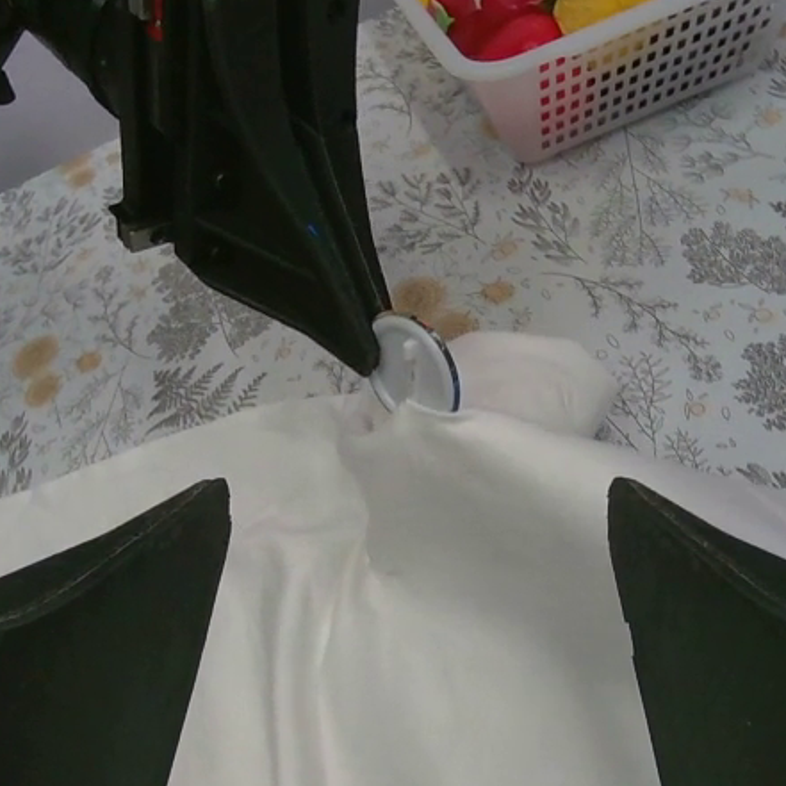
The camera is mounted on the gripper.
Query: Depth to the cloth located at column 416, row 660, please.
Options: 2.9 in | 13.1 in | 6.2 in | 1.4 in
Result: 13.1 in
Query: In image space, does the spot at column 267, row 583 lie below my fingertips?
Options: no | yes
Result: yes
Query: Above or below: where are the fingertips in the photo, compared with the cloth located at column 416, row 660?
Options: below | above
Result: above
